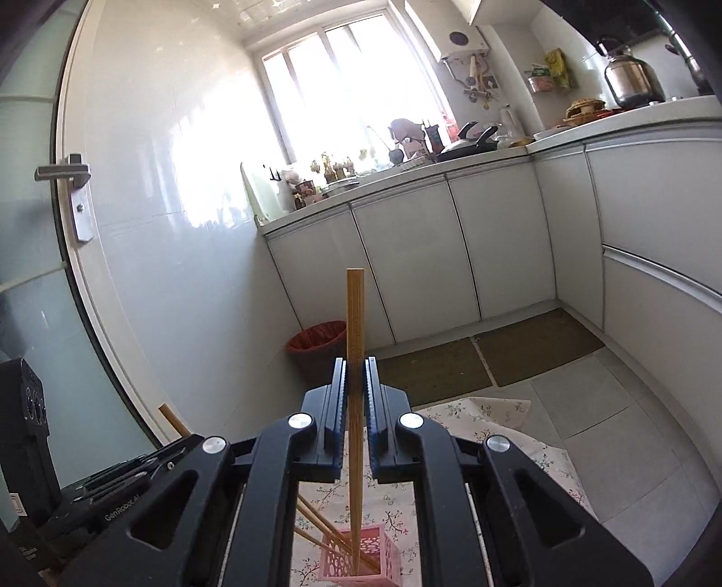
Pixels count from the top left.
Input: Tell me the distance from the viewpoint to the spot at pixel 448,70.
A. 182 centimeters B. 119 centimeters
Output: B
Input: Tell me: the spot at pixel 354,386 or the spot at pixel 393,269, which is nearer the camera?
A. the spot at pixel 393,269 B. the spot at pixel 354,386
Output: B
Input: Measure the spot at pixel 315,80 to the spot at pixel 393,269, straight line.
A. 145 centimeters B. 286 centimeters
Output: A
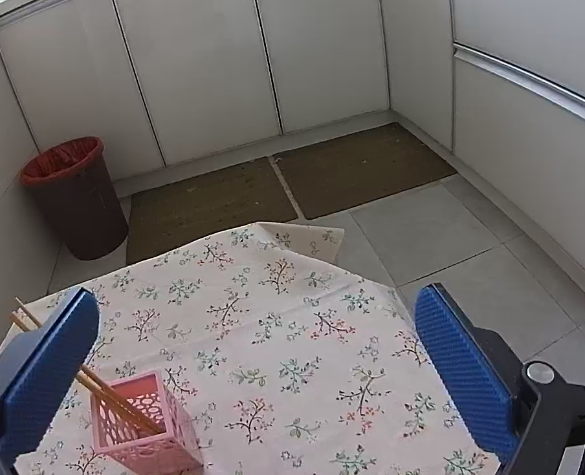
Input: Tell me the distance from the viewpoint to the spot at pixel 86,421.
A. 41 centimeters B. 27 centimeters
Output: A
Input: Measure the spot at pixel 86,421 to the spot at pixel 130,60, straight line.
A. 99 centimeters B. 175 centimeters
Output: A
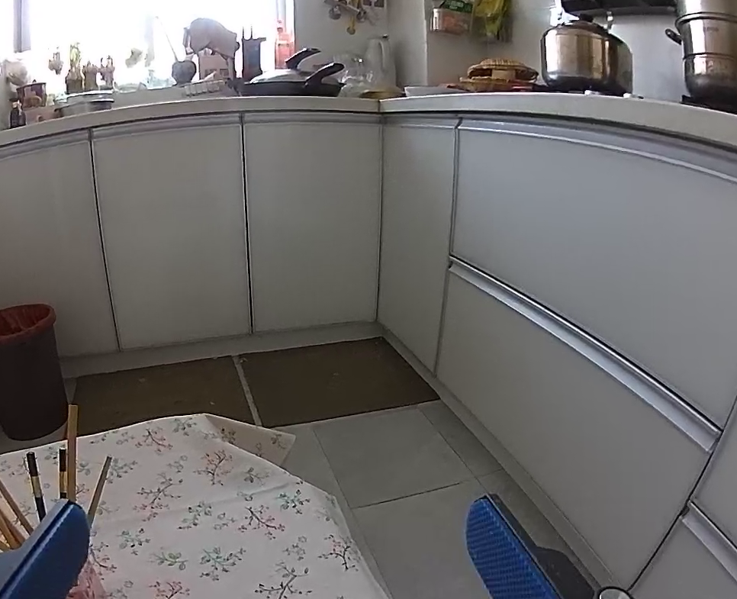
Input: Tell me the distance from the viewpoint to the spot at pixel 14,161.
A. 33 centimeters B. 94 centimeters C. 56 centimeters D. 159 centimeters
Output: B
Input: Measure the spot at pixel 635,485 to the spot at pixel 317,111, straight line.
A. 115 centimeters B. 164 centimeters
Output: A
